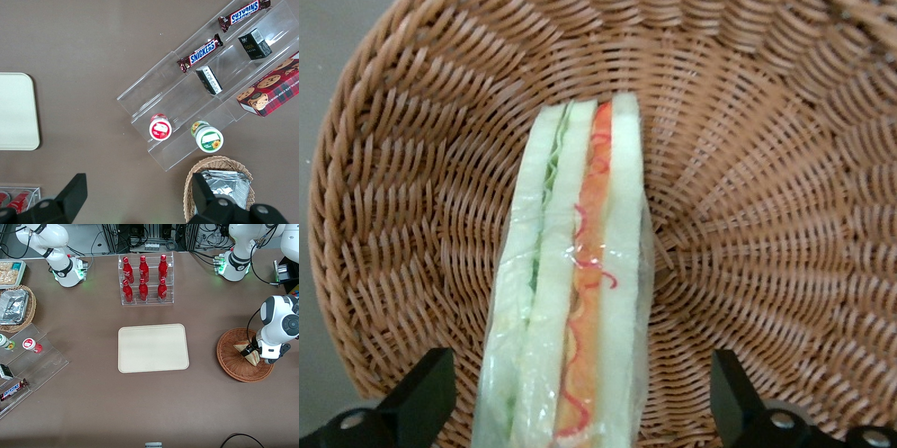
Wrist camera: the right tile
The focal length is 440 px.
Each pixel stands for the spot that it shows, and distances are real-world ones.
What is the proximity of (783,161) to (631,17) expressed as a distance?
9.8cm

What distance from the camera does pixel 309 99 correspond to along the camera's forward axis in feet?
0.801

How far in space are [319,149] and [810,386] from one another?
10.29 inches

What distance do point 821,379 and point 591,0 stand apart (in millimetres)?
216

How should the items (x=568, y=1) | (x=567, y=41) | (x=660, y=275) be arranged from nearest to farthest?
1. (x=568, y=1)
2. (x=567, y=41)
3. (x=660, y=275)

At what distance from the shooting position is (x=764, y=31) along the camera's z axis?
18.0cm

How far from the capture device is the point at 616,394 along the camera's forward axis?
132 millimetres

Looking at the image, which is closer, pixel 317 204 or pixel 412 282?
pixel 317 204

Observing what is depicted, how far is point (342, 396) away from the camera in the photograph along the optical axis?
291mm

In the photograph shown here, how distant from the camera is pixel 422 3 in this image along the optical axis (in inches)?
6.65

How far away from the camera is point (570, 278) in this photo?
0.486 feet

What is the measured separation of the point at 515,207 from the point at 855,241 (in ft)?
0.551

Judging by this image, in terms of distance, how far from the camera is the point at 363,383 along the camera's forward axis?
0.708ft

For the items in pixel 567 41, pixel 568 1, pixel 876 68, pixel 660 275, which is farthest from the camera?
pixel 660 275

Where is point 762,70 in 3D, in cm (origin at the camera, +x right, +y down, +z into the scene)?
(7.7, -7.2, 19.8)

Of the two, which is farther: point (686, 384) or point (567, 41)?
point (686, 384)

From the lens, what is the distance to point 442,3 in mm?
169

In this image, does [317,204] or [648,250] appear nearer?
[648,250]

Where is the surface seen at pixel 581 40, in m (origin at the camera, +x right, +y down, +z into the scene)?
(-0.008, -0.086, 0.205)

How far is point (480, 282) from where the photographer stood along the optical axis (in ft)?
0.797

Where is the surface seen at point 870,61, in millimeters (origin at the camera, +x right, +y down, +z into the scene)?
(104, -62, 160)

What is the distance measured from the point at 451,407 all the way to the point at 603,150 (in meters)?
0.107

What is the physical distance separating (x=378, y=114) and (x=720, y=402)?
177mm
